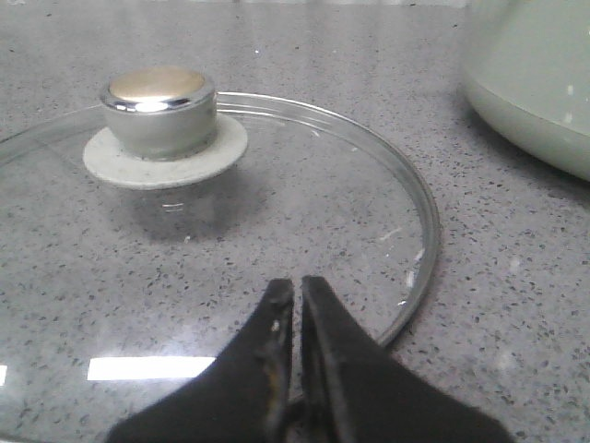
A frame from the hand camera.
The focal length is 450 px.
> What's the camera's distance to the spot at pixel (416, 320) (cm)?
16.9 centimetres
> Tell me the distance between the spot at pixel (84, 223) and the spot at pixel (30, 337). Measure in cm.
6.5 centimetres
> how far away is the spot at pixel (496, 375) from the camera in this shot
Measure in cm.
15.1 centimetres
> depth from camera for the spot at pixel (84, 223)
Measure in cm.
21.3 centimetres
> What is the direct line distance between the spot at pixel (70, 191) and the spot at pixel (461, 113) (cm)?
25.5 centimetres
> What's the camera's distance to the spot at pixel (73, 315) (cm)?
16.9 centimetres
